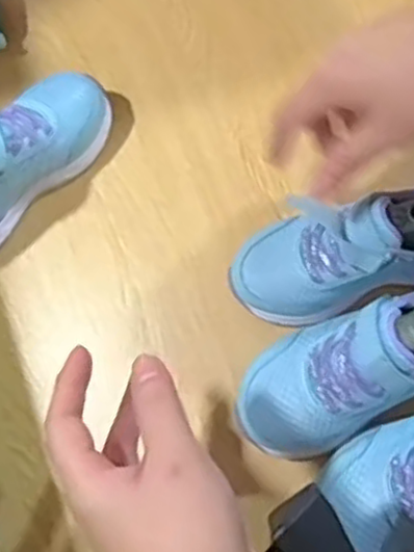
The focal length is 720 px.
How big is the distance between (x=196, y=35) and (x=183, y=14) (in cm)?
2.5

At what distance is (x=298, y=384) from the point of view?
452 mm

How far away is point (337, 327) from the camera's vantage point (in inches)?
17.79

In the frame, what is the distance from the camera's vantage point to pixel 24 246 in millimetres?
559

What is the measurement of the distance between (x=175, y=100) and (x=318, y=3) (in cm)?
14.9

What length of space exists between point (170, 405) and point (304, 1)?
0.379 meters

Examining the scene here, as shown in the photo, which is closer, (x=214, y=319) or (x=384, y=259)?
(x=384, y=259)

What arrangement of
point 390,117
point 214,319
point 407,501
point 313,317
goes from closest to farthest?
1. point 390,117
2. point 407,501
3. point 313,317
4. point 214,319

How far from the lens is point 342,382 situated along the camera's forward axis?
442 mm

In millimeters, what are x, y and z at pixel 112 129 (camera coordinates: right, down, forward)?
(-75, -117, 575)

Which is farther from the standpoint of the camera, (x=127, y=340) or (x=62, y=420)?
(x=127, y=340)

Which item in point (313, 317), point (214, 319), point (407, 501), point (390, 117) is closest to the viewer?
point (390, 117)

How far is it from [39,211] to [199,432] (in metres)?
0.204

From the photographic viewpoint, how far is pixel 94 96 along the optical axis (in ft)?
1.818

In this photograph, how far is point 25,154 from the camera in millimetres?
516

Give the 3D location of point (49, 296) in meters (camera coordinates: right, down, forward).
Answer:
(-0.113, 0.013, 0.549)

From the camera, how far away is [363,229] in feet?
1.456

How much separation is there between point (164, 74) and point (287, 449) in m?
0.308

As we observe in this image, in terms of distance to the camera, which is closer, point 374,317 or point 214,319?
point 374,317

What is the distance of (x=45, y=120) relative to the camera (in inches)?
20.77

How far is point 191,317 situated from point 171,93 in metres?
0.185

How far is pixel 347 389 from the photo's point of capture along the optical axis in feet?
1.446

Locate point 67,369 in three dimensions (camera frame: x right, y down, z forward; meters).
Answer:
(-0.073, 0.048, 0.410)
